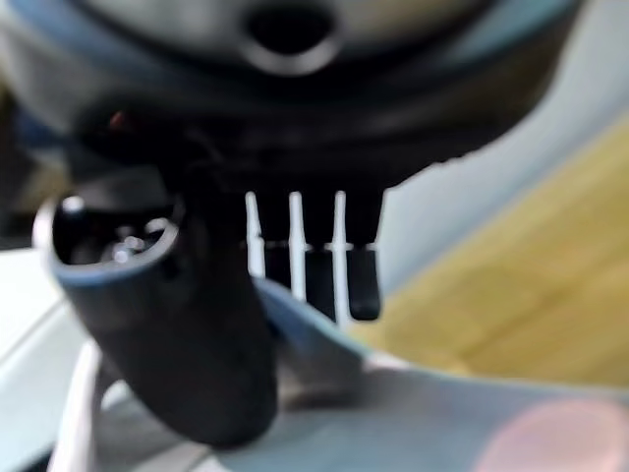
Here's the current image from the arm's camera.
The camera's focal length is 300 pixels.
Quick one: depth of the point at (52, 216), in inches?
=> 2.3
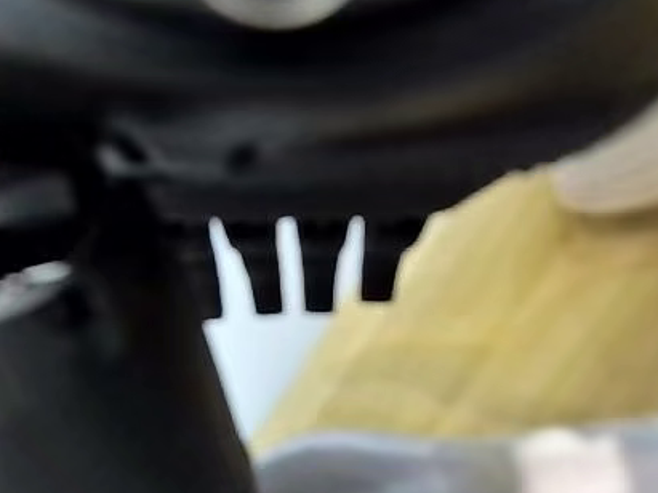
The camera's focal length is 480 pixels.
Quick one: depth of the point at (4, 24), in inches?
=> 1.7
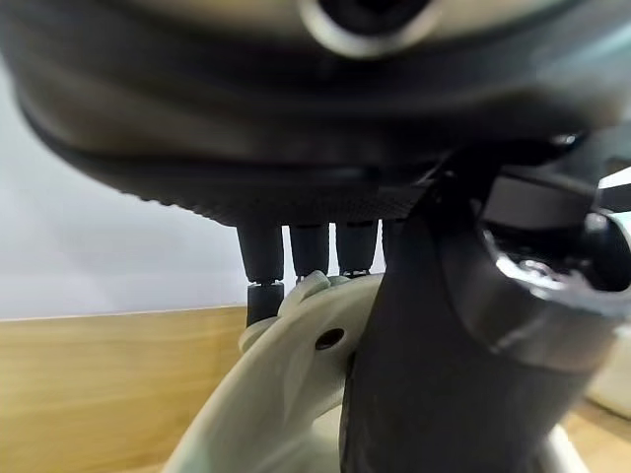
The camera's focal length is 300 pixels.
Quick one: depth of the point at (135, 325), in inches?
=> 7.3
